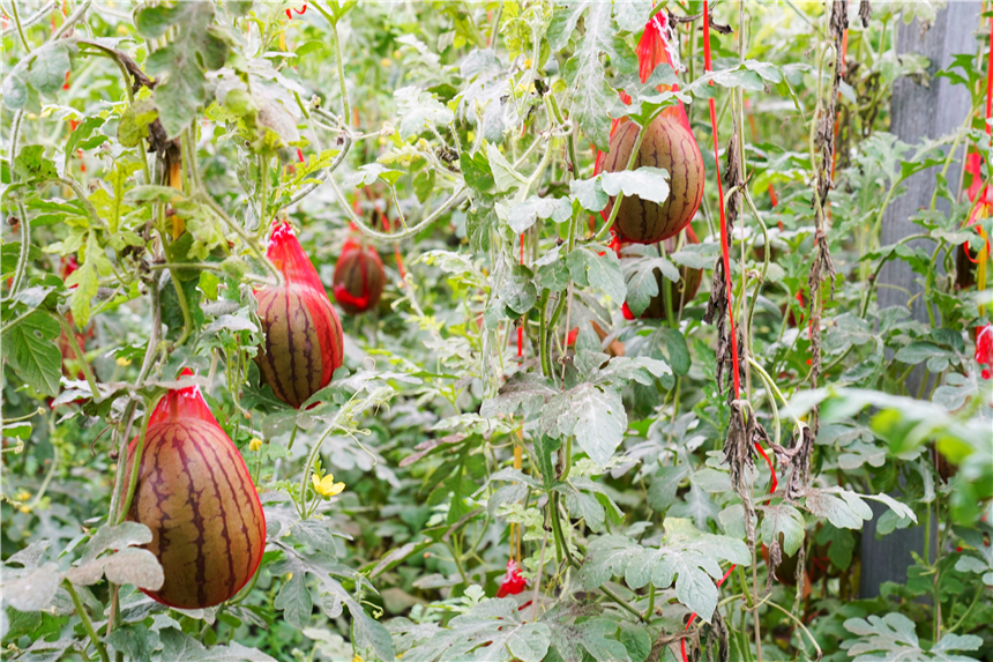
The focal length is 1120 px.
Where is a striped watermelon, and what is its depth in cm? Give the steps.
Pixel: (196, 504)
Edge pixels: (185, 372), (215, 603)
Apparent span = sqrt((215 - 185)^2 + (603 - 372)^2) = 233 px
Real span ≈ 21.6 cm
Depth = focal length * real span / apparent span = 1120 * 21.6 / 233 = 103.8 cm
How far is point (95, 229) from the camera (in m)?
1.027
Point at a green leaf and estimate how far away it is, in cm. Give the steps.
Pixel: (667, 564)
Edge pixels: (584, 562), (746, 564)
Apparent span = sqrt((746 - 584)^2 + (564 - 562)^2) = 162 px
Real span ≈ 17.3 cm
Depth = focal length * real span / apparent span = 1120 * 17.3 / 162 = 119.6 cm
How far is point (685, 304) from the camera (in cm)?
166.5
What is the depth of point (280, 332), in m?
1.249
